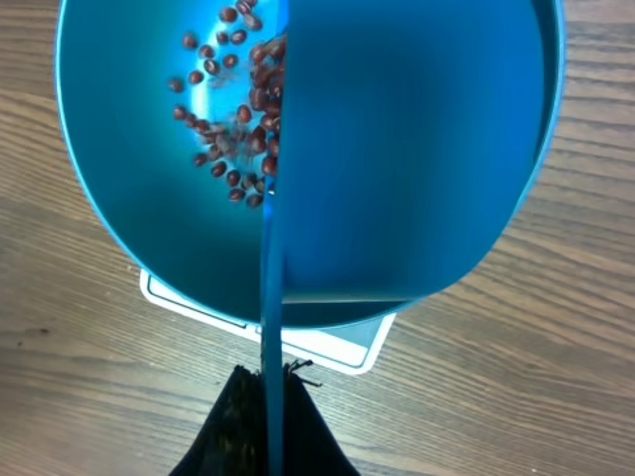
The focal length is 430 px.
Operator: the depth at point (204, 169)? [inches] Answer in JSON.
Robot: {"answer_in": 8.0}
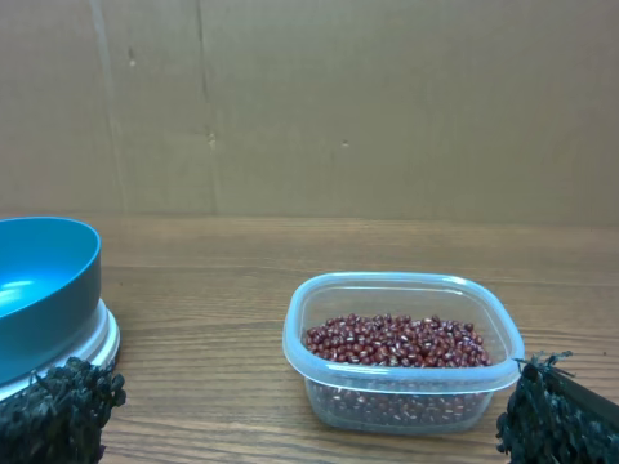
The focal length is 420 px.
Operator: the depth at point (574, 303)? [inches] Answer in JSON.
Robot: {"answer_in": 17.1}
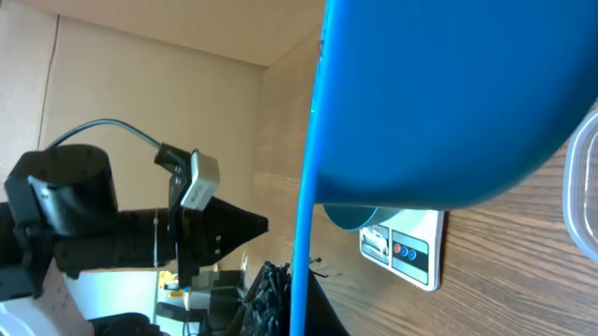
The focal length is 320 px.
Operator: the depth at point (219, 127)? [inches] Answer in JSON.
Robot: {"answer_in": 44.3}
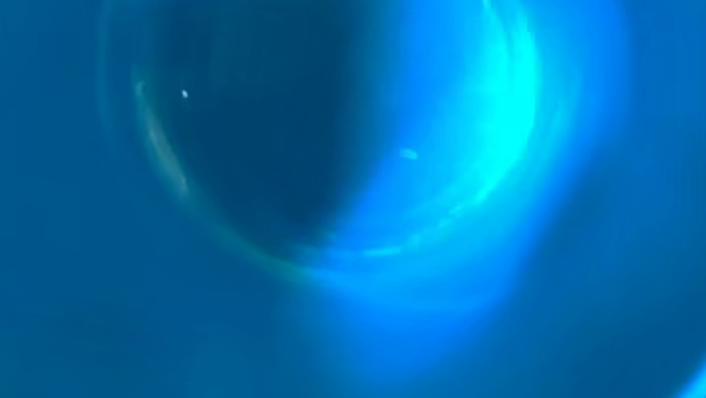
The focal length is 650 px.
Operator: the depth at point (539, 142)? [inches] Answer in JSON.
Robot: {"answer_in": 3.8}
